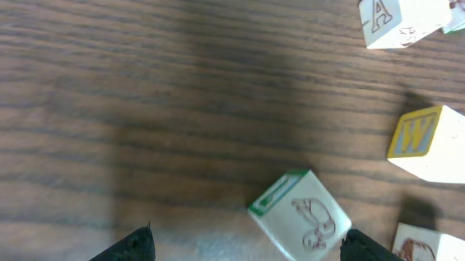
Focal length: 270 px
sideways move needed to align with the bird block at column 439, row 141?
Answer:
About 9.6 cm to the right.
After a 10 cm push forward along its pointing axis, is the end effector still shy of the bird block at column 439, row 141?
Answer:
no
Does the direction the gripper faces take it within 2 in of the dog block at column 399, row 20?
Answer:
no
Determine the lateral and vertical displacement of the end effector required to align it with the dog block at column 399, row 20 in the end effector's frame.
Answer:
Move 7.9 cm to the right and 7.1 cm up.
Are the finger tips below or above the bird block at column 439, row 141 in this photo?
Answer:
The finger tips appear below the bird block at column 439, row 141 in the photo.
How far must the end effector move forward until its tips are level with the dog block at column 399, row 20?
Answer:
About 8.3 cm along the axis.
